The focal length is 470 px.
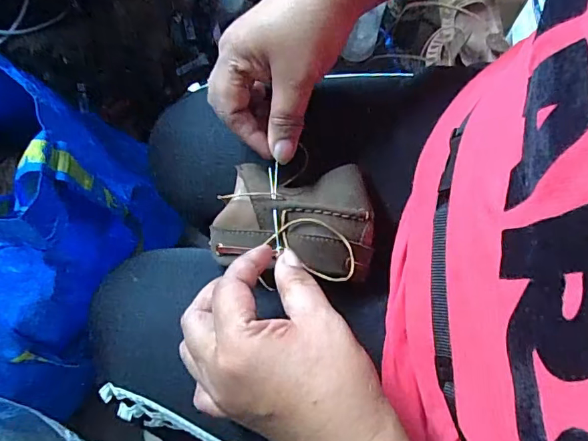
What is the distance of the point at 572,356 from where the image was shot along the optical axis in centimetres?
13.6

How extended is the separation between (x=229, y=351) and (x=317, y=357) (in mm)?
42

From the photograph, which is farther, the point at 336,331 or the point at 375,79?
the point at 375,79

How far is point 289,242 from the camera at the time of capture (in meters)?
0.301

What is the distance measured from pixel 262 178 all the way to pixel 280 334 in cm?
12.3

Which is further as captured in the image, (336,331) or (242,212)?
(242,212)

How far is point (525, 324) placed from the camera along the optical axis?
160 millimetres

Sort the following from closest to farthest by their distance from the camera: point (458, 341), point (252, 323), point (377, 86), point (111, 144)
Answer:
point (458, 341) → point (252, 323) → point (377, 86) → point (111, 144)

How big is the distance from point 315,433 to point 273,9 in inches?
9.27

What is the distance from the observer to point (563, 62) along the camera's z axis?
15.4 cm

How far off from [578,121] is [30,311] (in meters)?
0.441

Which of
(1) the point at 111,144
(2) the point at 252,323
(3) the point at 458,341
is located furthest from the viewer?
(1) the point at 111,144

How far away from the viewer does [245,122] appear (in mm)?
309

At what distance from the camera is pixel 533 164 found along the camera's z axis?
16.8cm

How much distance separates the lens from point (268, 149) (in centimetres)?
31.6

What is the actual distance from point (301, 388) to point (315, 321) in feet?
0.113

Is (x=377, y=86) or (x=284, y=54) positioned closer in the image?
(x=284, y=54)

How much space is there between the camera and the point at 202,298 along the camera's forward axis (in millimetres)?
264

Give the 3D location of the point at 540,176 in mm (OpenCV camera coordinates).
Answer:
(85, -15, 162)

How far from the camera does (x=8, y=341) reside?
1.425ft

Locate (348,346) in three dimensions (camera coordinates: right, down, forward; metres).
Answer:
(0.027, 0.061, 0.229)

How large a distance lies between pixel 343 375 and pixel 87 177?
29.3 centimetres

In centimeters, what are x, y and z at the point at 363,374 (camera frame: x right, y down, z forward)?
(3.4, 7.4, 22.5)
